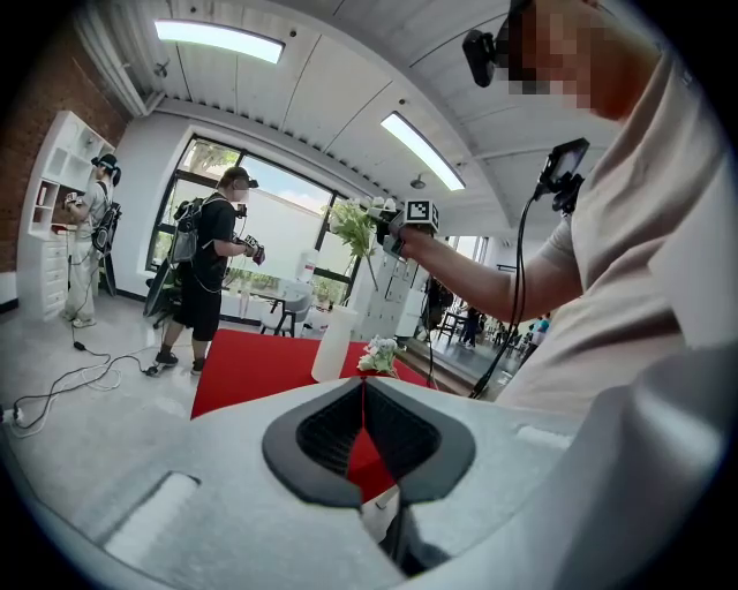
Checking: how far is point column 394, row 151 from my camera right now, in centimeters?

Approx. 194.1 centimeters

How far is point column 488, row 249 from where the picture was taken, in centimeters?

Approx. 501.9 centimeters

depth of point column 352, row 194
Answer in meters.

Approx. 2.907 meters

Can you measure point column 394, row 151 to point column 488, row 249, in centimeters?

Approx. 482.7 centimeters

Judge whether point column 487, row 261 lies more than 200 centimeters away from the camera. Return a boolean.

True

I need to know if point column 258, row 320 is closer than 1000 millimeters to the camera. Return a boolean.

False

